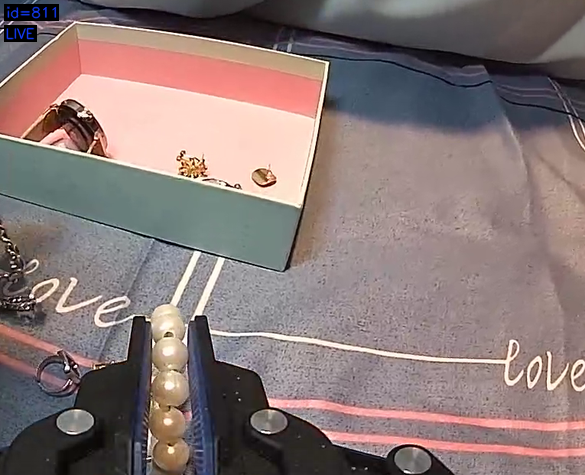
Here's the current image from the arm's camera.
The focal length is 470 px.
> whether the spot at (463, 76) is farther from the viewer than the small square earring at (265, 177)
Yes
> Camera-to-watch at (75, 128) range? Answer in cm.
Approx. 26.3 cm
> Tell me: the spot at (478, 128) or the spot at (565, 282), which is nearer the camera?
The spot at (565, 282)
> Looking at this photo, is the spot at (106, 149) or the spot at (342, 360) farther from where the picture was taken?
The spot at (106, 149)
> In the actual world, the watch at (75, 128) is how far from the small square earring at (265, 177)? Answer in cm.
Approx. 12.3 cm
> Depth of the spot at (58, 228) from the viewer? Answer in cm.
Approx. 23.6 cm
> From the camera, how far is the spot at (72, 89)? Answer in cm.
Approx. 32.9 cm
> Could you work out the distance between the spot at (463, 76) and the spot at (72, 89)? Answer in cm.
Approx. 35.4 cm
